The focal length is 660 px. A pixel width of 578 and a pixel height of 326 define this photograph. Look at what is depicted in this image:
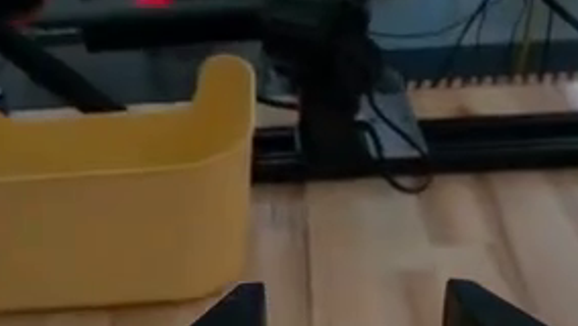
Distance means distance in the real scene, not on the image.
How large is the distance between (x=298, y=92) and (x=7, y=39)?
239 millimetres

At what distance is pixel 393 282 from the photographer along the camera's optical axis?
0.47m

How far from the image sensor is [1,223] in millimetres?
398

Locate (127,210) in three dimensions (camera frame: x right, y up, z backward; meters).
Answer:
(-0.099, -0.029, -0.400)

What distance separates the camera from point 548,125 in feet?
2.04

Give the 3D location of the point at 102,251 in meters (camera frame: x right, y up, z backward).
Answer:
(-0.119, -0.057, -0.419)

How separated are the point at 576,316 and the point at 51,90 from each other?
0.43m

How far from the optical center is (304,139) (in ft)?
1.95

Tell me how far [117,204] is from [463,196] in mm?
299

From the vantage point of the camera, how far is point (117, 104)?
0.56 meters

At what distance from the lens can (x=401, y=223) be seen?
1.735 ft

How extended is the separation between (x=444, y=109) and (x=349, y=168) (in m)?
0.15

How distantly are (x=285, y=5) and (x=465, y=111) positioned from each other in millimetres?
241

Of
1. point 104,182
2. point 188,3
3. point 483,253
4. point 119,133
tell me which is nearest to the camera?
point 104,182

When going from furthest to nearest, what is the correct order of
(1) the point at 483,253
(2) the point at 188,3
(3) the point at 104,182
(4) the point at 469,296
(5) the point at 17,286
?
1. (2) the point at 188,3
2. (1) the point at 483,253
3. (5) the point at 17,286
4. (3) the point at 104,182
5. (4) the point at 469,296

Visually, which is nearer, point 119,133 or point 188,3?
point 119,133

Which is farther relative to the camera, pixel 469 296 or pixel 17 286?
pixel 17 286

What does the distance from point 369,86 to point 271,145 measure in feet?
0.37

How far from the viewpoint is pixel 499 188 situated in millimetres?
566

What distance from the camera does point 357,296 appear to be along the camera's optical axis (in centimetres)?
45.6

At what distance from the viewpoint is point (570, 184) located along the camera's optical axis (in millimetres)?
567

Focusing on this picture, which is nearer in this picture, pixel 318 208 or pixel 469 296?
pixel 469 296

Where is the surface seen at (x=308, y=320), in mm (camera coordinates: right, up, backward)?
(13, -105, -438)
